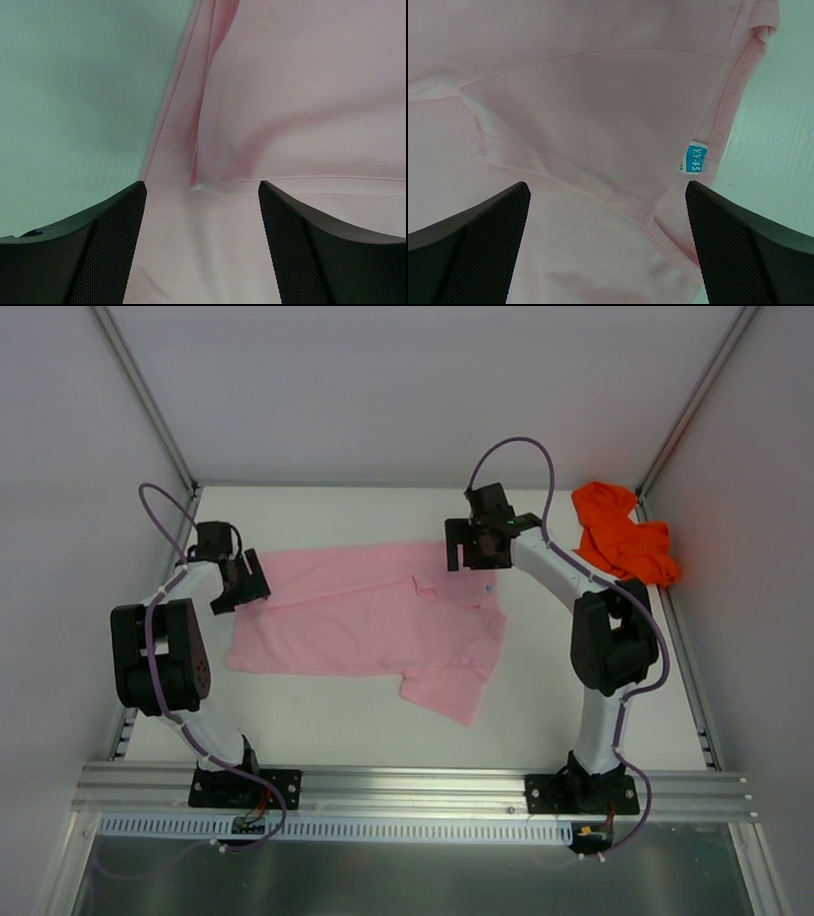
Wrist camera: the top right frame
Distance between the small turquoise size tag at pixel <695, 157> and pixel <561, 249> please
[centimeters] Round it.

13 cm

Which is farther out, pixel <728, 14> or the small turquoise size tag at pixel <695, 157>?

The small turquoise size tag at pixel <695, 157>

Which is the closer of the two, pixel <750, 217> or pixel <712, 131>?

Pixel <750, 217>

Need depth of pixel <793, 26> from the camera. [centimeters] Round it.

19 cm

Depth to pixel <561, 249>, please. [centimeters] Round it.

25 cm

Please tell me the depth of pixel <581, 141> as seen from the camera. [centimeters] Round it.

22 cm

